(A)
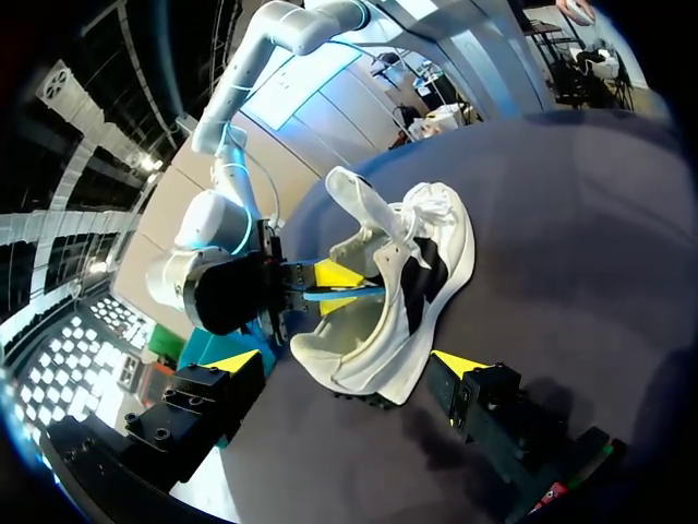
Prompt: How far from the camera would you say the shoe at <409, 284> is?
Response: Maybe 0.201 m.

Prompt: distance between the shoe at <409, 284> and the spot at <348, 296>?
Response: Straight line: 0.057 m.

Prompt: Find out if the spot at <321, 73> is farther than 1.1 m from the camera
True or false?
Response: true

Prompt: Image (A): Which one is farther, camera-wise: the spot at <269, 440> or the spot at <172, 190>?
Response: The spot at <172, 190>, I'd say.

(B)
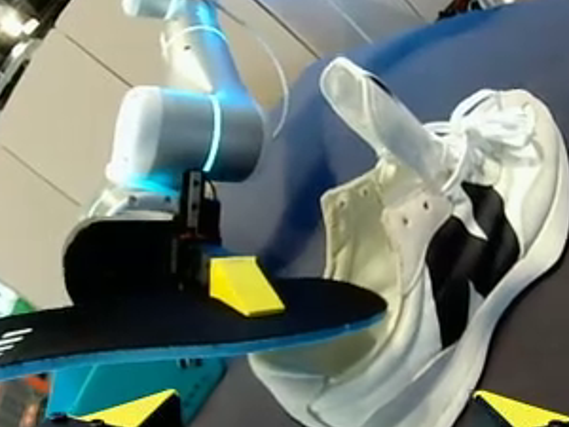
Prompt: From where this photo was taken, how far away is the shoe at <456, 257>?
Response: Close to 0.200 m.

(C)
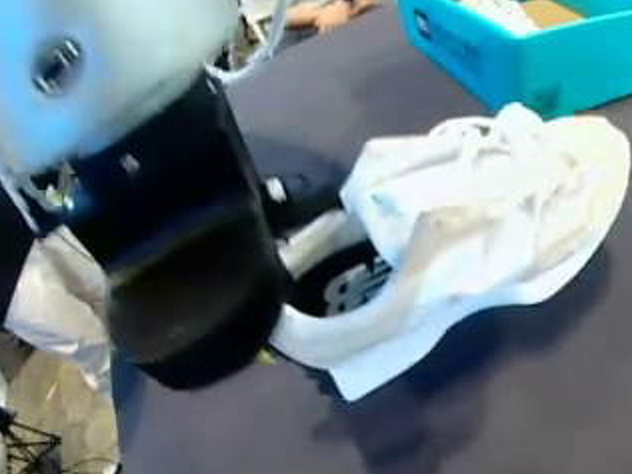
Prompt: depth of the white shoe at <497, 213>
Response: Depth: 0.219 m.

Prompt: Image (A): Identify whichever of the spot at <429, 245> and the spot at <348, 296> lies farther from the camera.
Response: The spot at <429, 245> sits farther back.

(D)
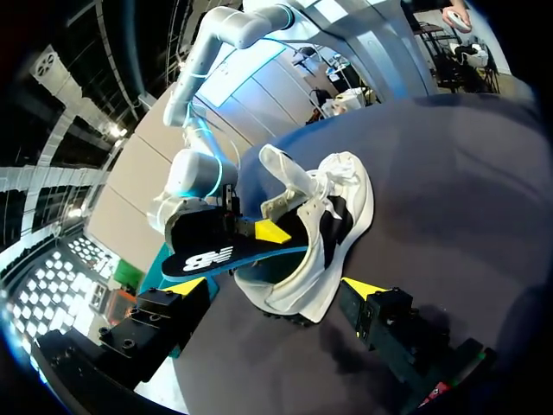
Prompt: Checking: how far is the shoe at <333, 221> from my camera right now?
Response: Approximately 0.220 m.

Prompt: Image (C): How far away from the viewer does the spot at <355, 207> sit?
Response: The camera is 0.256 m from the spot at <355, 207>.

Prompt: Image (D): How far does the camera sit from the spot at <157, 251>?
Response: Roughly 2.175 m from the viewpoint.

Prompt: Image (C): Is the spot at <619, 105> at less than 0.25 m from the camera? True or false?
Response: false

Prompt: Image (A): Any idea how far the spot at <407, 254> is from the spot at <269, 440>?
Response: About 0.372 m, straight-line.

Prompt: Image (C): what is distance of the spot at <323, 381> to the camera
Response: 0.391 m or so.

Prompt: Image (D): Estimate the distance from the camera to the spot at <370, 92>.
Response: Maybe 1.916 m.

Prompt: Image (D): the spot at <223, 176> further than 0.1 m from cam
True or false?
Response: true

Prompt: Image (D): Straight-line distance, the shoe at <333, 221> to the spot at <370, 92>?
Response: About 2.715 m apart.

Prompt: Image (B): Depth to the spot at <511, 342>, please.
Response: I'd say 0.210 m.

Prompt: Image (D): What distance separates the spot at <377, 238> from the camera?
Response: 0.225 m or so.

